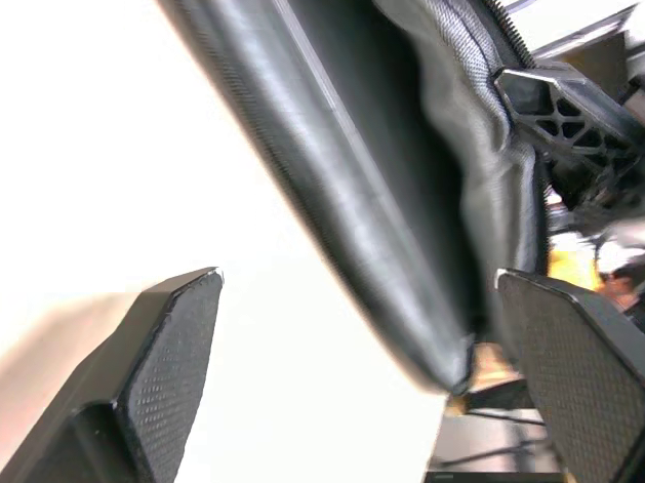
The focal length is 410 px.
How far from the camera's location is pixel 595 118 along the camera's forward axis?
0.160 metres

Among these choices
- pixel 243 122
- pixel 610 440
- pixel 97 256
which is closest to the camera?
pixel 610 440

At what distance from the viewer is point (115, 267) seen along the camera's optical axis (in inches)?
3.86

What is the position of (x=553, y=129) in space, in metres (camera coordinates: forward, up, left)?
(0.171, 0.048, -0.099)

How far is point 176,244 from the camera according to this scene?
11.2cm

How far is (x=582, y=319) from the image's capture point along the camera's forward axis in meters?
0.069

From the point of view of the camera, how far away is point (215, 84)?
14.4 cm

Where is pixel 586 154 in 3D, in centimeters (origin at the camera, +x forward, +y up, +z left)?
(17.1, 3.7, -11.3)

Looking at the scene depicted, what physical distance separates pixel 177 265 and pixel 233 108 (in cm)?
6.8

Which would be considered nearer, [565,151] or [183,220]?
[183,220]

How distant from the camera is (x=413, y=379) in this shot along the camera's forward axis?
8.95 inches

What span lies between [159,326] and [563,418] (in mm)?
76

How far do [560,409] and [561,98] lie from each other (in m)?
0.135

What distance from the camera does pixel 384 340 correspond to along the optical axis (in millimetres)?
208

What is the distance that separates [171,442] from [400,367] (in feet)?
0.549

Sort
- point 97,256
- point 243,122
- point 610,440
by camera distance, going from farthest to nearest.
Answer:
point 243,122 > point 97,256 > point 610,440

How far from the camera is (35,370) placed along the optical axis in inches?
3.14

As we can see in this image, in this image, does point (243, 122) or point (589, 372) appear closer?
point (589, 372)

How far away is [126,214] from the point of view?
0.338 feet

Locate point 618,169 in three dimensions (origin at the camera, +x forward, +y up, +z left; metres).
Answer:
(0.176, 0.032, -0.131)

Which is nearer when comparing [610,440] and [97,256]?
[610,440]

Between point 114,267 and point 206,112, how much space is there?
0.212 ft

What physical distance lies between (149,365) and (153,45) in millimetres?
104
